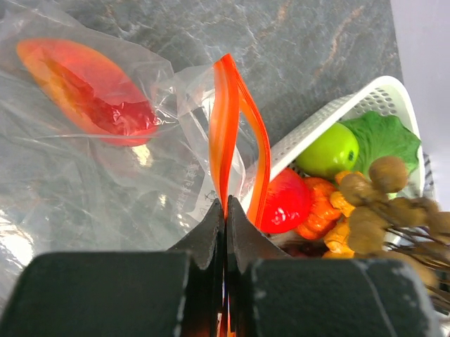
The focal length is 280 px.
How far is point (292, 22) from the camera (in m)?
0.376
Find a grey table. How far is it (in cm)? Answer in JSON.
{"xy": [296, 42], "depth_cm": 38.3}
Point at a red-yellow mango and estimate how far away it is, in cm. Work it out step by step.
Location: (88, 88)
Endpoints: (61, 110), (114, 62)
Size in pixels = √((114 − 61)² + (110 − 62)²) = 72 px
Real size ≈ 6.5 cm
Distance = focal length × real size / size in pixels = 280 × 6.5 / 72 = 25.3 cm
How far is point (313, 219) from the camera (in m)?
0.327
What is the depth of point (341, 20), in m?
0.429
